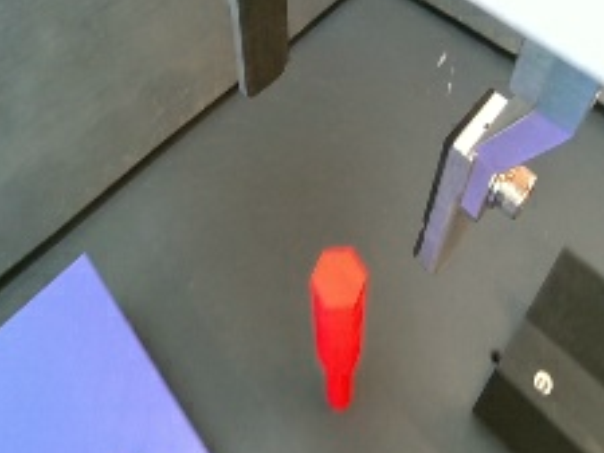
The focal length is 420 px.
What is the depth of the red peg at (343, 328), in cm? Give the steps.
Physical size ≈ 2.0 cm
Edge pixels: (315, 328), (361, 328)
Apparent size = 361 - 315 = 46 px
Depth = focal length · physical size / apparent size = 420 · 2.0 / 46 = 18.3 cm
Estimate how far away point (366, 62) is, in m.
0.388
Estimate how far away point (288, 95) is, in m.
0.373
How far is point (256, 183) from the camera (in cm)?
32.7
